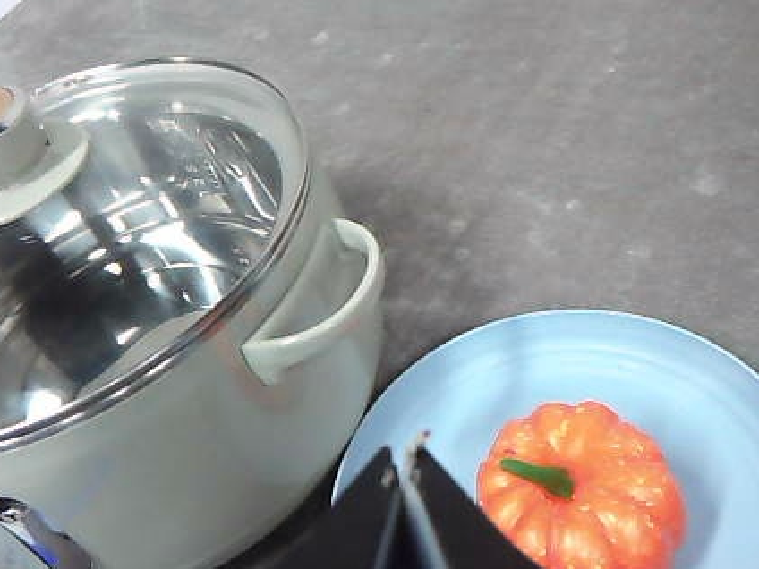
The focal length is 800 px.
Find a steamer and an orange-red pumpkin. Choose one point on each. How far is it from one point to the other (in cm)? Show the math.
Steamer: at (174, 441), depth ≈ 29.5 cm
Orange-red pumpkin: at (586, 500), depth ≈ 29.4 cm
Difference across the image ≈ 15.1 cm
Depth difference = 29.5 - 29.4 = 0.1 cm
Straight-line distance = √(difference across the image² + depth difference²) = √(15.1² + 0.1²) = 15.1 cm
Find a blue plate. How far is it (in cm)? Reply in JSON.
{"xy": [747, 441], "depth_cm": 34.7}
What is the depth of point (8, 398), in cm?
39.9
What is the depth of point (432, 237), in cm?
49.2
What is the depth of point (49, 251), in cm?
43.1
